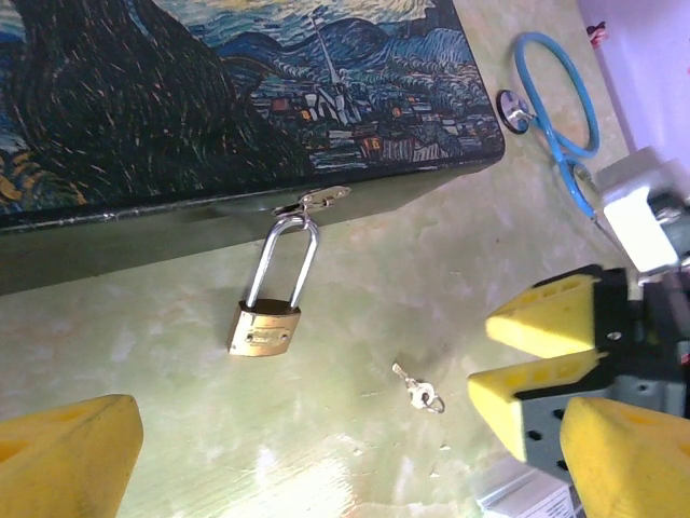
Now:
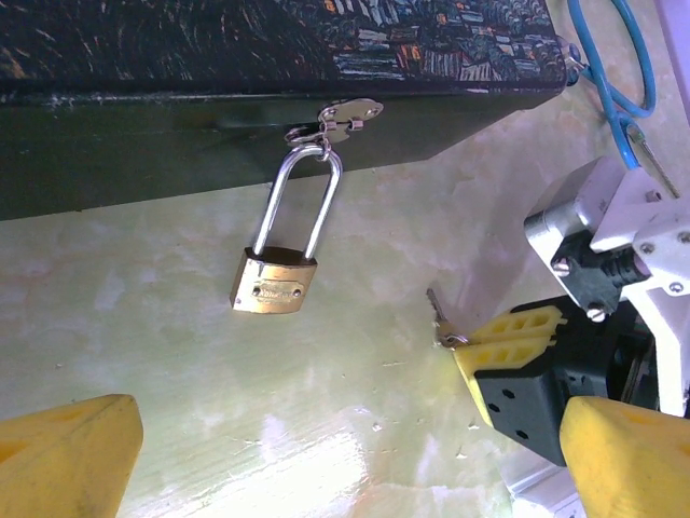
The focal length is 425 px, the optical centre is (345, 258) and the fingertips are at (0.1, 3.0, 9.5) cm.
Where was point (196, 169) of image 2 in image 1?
[196, 238]
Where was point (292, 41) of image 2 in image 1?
[277, 148]
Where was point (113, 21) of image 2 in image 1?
[145, 151]
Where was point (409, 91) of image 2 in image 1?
[371, 176]
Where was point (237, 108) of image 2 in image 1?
[235, 202]
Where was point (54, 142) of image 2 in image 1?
[95, 238]
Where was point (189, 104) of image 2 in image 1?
[200, 206]
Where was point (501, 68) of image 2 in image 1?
[448, 146]
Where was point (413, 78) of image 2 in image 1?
[374, 165]
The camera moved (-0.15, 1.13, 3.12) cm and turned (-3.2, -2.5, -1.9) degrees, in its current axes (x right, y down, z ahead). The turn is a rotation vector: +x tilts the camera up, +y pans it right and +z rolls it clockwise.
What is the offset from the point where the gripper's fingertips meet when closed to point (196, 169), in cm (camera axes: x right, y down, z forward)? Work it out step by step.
In image 1: (196, 238)
Lens distortion: small
Corrected for the turn = (196, 238) rotated by (3.2, 2.5, 1.9) degrees = (217, 210)
Shift in y = 210 - 169 = 41 px
Pixels from centre = 210 - 258 = -48 px
Depth = (focal length * move down - pixels from centre * move ahead) / shift = (425 * 1.13 - (-48) * 3.12) / 41 = (480.25 - (-149.76)) / 41 = 630.01 / 41 = 15.4 cm
Right of the camera = (x - centre x) * depth / focal length = (196 - 345) * 15.4 / 425 = -5.4 cm
Down from the camera = (y - centre y) * depth / focal length = (169 - 258) * 15.4 / 425 = -3.2 cm
From the fingertips = (right, down, depth) - fingertips = (-5.4, -3.2, 15.4) - (0.1, 3.0, 9.5) = (-5.5, -6.2, 5.9) cm
Between the fingers? no
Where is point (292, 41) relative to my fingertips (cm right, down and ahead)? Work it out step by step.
In image 1: (277, 148)
Lens distortion: small
Corrected for the turn = (277, 148) rotated by (3.2, 2.5, 1.9) degrees = (299, 121)
Shift in y = 121 - 41 = 80 px
Pixels from centre = 121 - 258 = -137 px
Depth = (focal length * move down - pixels from centre * move ahead) / shift = (425 * 1.13 - (-137) * 3.12) / 80 = (480.25 - (-427.44)) / 80 = 907.69 / 80 = 11.3 cm
Right of the camera = (x - centre x) * depth / focal length = (292 - 345) * 11.3 / 425 = -1.4 cm
Down from the camera = (y - centre y) * depth / focal length = (41 - 258) * 11.3 / 425 = -5.8 cm
From the fingertips = (right, down, depth) - fingertips = (-1.4, -5.8, 11.3) - (0.1, 3.0, 9.5) = (-1.5, -8.8, 1.8) cm
Between the fingers? no
